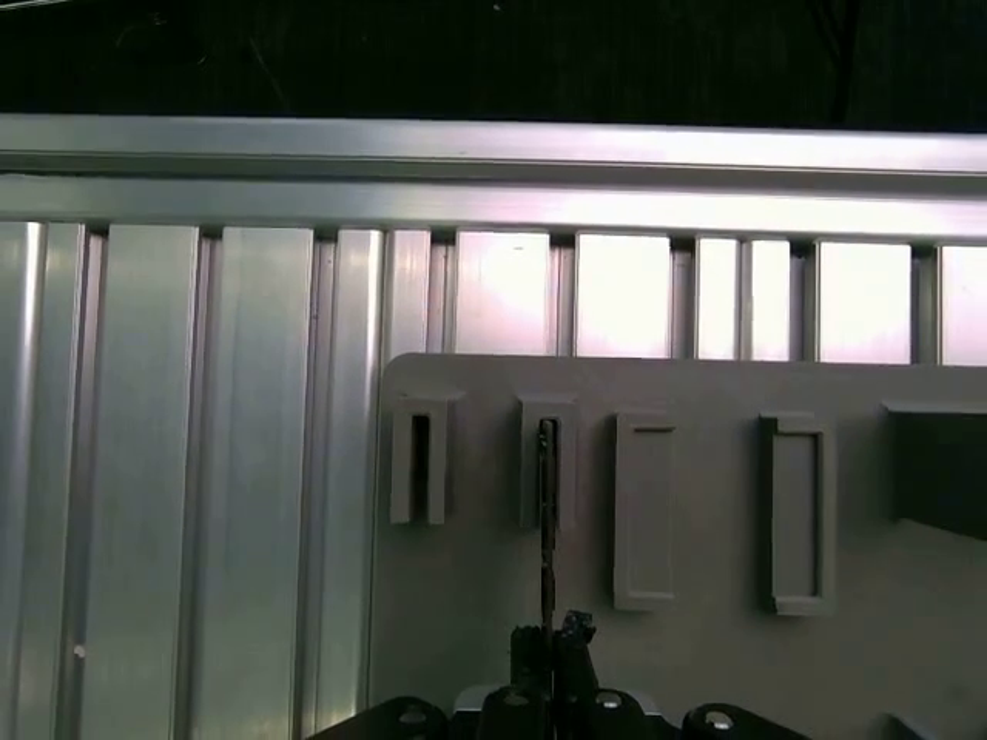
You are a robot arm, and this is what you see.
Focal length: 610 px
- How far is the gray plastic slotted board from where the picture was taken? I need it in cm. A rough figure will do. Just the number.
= 19
